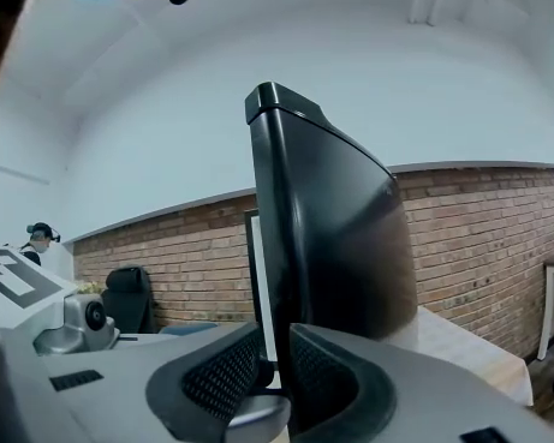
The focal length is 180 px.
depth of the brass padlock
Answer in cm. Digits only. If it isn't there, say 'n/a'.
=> n/a
